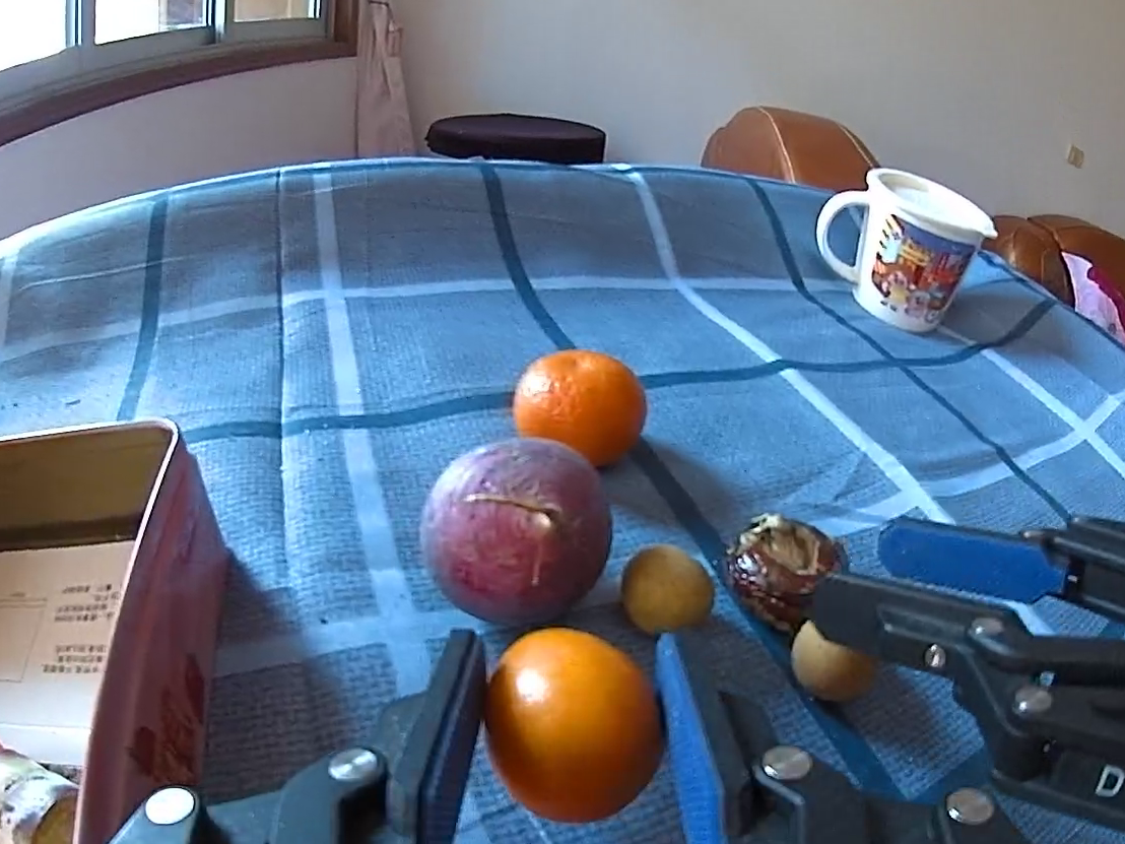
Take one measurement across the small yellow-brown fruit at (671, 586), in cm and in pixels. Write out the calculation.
Physical span: about 2.6 cm
Edges: (620, 600), (709, 576)
Span in pixels = sqrt((709 - 620)^2 + (600 - 576)^2) = 92 px
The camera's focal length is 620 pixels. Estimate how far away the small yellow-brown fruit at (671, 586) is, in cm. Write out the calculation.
Distance from the camera = focal length * physical span / span in pixels = 620 * 2.6 / 92 = 17.5 cm
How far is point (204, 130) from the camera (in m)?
1.20
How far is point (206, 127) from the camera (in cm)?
119.6
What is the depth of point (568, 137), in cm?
175.1
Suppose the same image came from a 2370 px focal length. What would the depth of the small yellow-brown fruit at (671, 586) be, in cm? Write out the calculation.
Distance from the camera = focal length * physical span / span in pixels = 2370 * 2.6 / 92 = 67.0 cm
